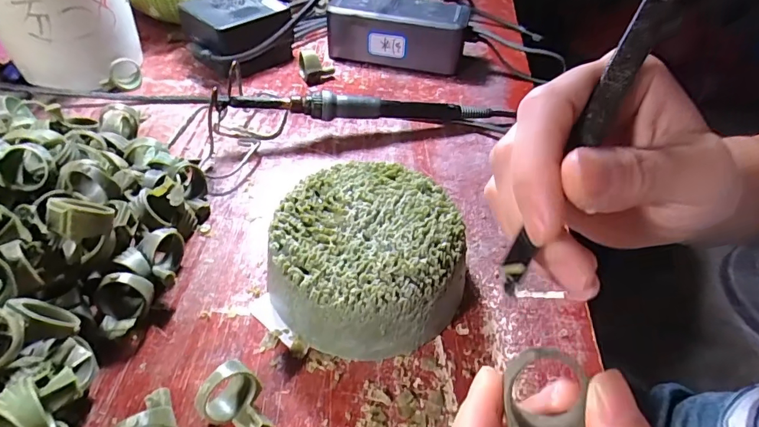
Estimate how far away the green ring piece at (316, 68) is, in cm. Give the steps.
Opposite edges: (310, 49), (310, 86)
Real span: about 3.4 cm
Span in pixels = 86 - 49 = 37 px
Focal length: about 450 px
Depth = focal length * real span / span in pixels = 450 * 3.4 / 37 = 41.4 cm
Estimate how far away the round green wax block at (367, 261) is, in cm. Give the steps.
Opposite edges: (267, 260), (466, 260)
Real span: about 10.8 cm
Span in pixels = 466 - 267 = 199 px
Depth = focal length * real span / span in pixels = 450 * 10.8 / 199 = 24.4 cm
